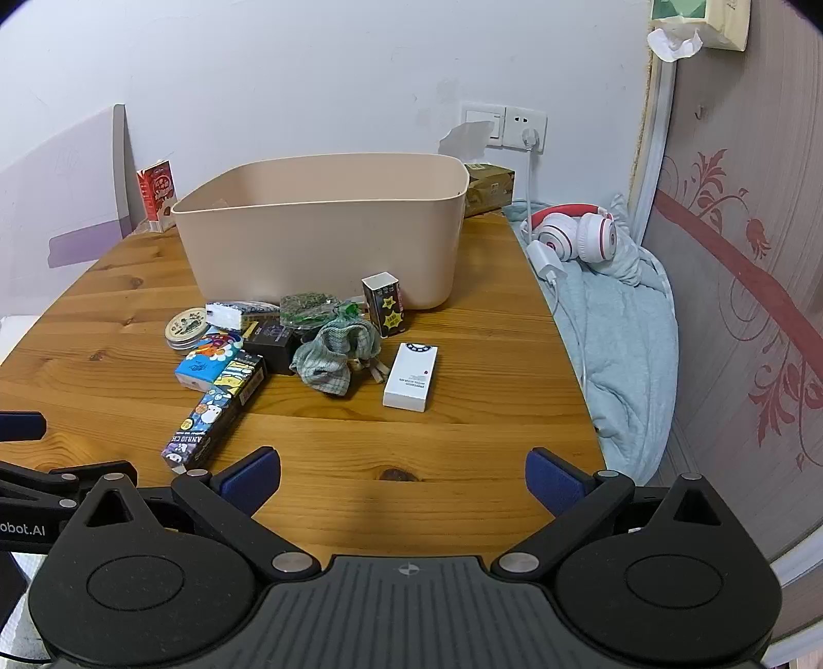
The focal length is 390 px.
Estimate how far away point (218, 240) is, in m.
0.317
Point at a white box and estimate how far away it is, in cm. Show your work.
Pixel: (412, 377)
Opposite edges: (390, 372), (431, 380)
Size in pixels = sqrt((431 - 390)^2 + (380 - 372)^2) = 42 px
True size: about 3.1 cm
Distance = focal length * true size / size in pixels = 390 * 3.1 / 42 = 28.8 cm
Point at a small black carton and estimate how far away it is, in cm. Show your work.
Pixel: (386, 304)
Opposite edges: (378, 274), (391, 335)
Size in pixels = sqrt((391 - 378)^2 + (335 - 274)^2) = 62 px
True size: about 5.7 cm
Distance = focal length * true size / size in pixels = 390 * 5.7 / 62 = 35.9 cm
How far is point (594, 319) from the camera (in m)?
0.537
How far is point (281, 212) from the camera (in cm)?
29.2
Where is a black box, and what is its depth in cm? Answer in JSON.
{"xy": [273, 342], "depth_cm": 29.5}
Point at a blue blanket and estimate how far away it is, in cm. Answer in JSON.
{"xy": [628, 361], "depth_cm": 50.9}
